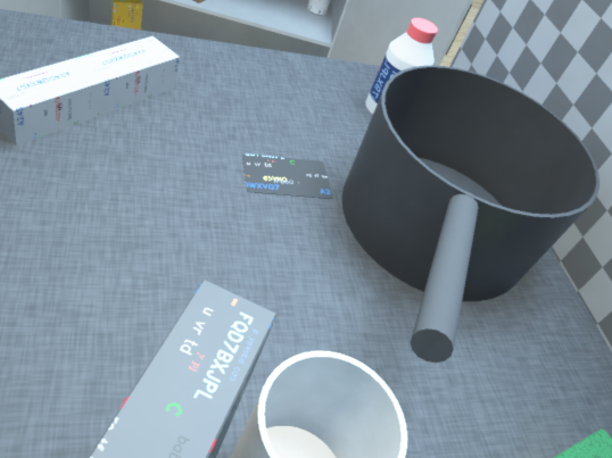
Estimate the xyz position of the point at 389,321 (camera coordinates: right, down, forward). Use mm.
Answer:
(69, 76, 482)

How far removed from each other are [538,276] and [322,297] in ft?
0.762

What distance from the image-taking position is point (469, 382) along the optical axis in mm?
463

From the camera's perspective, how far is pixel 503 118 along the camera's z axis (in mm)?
593

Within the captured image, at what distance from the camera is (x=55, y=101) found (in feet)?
1.634

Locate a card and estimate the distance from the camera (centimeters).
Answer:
[286,176], 56.7 centimeters

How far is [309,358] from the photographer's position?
32.5 centimetres

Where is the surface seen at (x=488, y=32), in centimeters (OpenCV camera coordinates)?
(22.8, -24.6, 72.7)

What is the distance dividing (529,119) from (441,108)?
0.085 metres

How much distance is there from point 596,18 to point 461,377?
0.372 metres

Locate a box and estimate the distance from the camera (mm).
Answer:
(80, 89), 511 mm

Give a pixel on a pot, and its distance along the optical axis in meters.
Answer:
(484,161), 0.627 meters

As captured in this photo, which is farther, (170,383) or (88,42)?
(88,42)

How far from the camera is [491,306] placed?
20.75 inches

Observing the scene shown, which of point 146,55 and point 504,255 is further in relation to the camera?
point 146,55

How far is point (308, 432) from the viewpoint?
15.46 inches

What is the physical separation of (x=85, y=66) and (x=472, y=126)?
389 millimetres

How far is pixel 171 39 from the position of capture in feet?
2.223

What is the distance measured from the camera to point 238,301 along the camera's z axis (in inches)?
10.19
